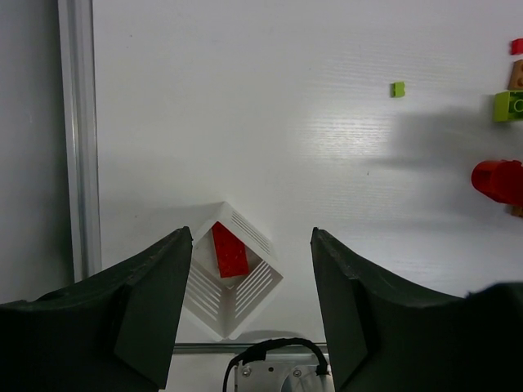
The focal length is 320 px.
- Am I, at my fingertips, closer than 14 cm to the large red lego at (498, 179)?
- nope
